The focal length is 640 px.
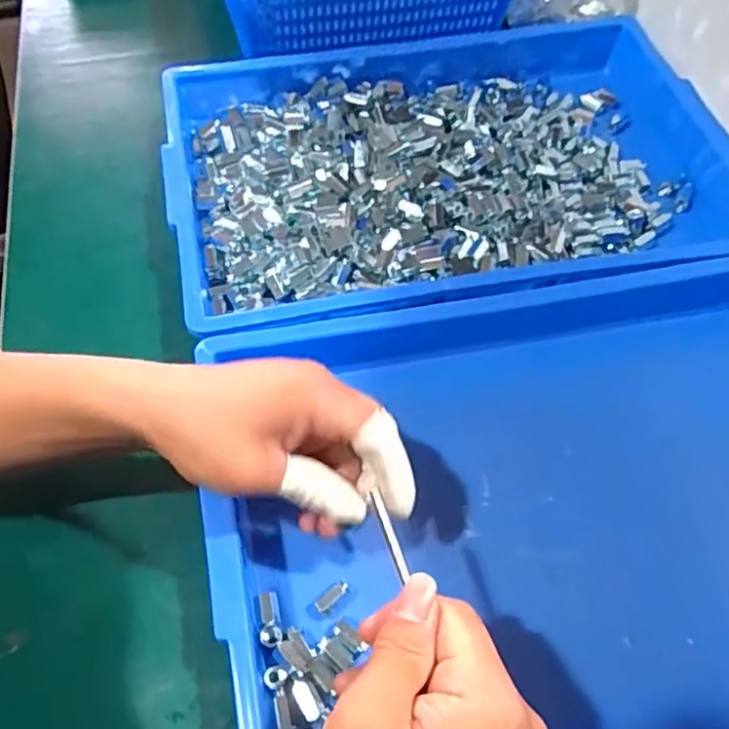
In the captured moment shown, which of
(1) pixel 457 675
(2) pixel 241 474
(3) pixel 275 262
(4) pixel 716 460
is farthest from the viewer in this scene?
(3) pixel 275 262

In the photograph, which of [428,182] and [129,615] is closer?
[129,615]

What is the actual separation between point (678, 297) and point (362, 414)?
0.276 m

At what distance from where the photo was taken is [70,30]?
0.705 meters

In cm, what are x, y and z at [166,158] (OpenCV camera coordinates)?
(-15.2, -15.4, 50.4)

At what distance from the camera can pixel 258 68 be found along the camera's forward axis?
23.07 inches

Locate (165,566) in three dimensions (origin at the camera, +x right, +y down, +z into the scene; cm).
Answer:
(-12.0, 12.2, 36.3)

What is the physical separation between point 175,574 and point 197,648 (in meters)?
0.046

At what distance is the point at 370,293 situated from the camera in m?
0.431

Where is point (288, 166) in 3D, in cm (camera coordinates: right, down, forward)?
(-6.1, -15.4, 53.2)

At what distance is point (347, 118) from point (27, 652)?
1.539 feet

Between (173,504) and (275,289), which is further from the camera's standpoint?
(275,289)

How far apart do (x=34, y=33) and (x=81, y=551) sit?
1.884 feet

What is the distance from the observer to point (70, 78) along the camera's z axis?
636 millimetres

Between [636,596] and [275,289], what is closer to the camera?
[636,596]

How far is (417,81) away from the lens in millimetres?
617

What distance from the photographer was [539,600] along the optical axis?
1.166 feet

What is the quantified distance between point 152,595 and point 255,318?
0.184 m

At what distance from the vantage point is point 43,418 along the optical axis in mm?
306

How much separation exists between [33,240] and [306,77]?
27.0cm

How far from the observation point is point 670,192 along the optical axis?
55.1 cm

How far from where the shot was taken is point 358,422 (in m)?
0.310

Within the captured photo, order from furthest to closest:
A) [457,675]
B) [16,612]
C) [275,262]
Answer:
[275,262] → [16,612] → [457,675]
